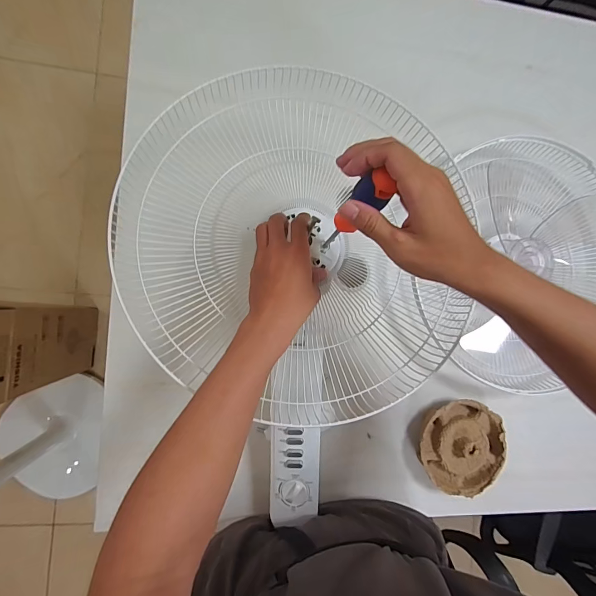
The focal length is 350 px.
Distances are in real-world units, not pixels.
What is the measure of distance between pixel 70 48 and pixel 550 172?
1.47m

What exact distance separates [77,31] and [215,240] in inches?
49.09

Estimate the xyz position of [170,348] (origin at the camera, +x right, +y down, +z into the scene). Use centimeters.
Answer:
(-14.4, 5.7, 40.3)

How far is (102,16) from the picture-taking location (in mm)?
1195

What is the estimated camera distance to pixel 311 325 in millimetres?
505

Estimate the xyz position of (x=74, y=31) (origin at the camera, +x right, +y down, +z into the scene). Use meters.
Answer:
(-0.737, -0.879, 1.167)

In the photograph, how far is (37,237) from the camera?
124.2cm

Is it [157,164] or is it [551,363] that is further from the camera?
[157,164]

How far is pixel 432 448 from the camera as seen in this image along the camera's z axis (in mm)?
623

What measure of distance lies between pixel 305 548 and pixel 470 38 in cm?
100.5

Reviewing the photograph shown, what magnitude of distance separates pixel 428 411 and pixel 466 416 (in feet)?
0.22

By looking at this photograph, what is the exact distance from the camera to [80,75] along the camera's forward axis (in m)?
1.23

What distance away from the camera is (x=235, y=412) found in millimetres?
324

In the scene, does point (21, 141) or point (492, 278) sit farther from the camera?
point (21, 141)

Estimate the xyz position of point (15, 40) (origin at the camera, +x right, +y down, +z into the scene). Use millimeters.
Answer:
(-922, -841, 1156)

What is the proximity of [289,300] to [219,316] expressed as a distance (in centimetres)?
11.4

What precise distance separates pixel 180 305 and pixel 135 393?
24.2cm

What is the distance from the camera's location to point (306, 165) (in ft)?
1.60

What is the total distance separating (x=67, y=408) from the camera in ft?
3.85

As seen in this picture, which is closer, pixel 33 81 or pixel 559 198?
pixel 559 198

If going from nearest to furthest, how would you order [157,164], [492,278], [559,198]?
[492,278], [157,164], [559,198]

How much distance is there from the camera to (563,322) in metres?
0.29

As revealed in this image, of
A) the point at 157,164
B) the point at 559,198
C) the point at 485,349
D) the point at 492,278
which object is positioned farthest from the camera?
the point at 559,198
